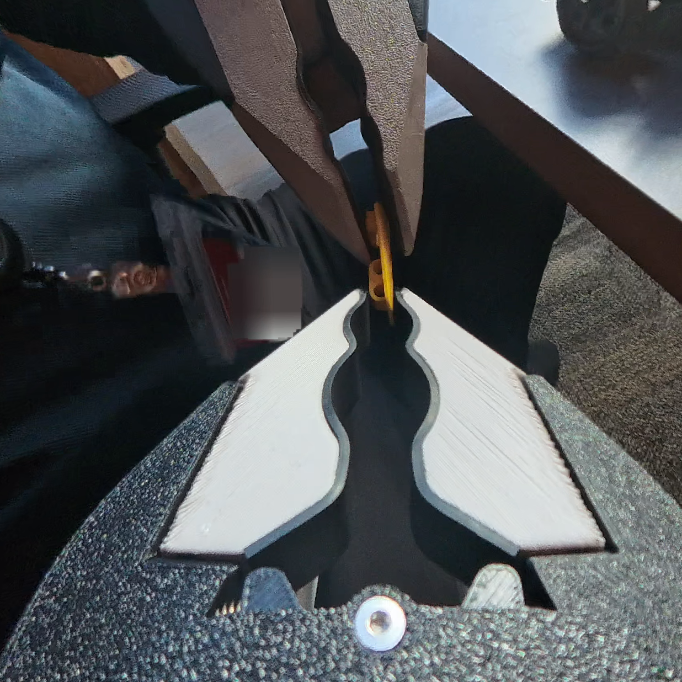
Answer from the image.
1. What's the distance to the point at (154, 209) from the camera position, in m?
0.236 metres.
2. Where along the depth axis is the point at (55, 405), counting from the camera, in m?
0.182 metres.
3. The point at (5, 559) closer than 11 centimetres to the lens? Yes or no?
No.
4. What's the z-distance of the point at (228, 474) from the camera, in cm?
7.7 centimetres.
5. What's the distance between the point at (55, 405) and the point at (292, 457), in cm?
14.3 centimetres.
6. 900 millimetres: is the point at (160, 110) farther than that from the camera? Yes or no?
No.
